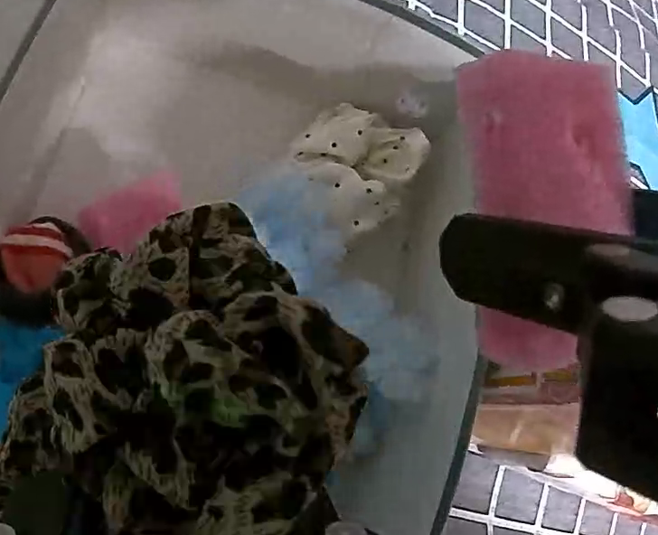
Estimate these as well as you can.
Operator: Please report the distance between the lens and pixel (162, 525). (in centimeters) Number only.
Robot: 7.4
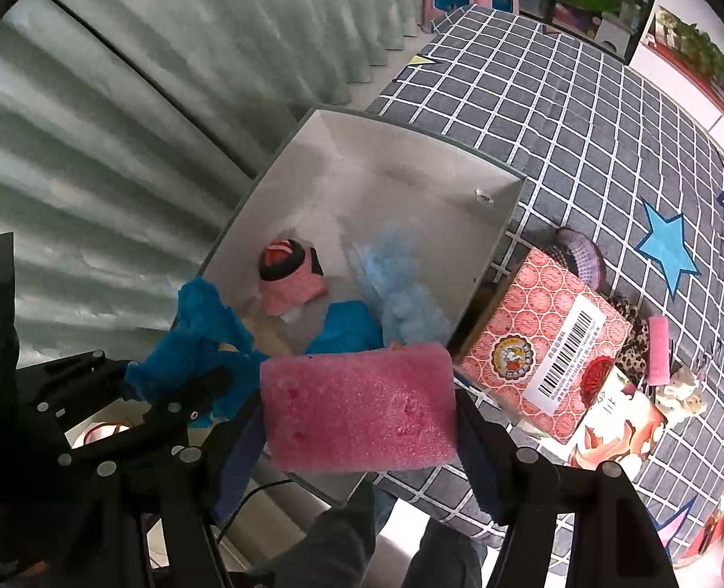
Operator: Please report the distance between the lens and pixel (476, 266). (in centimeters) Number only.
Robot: 28.9
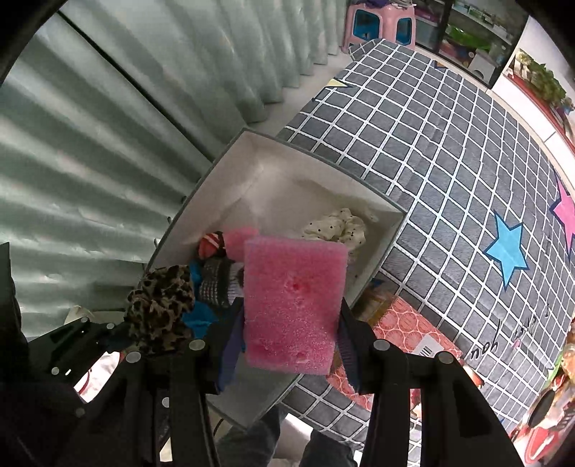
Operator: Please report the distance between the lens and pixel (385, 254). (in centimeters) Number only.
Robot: 18.0
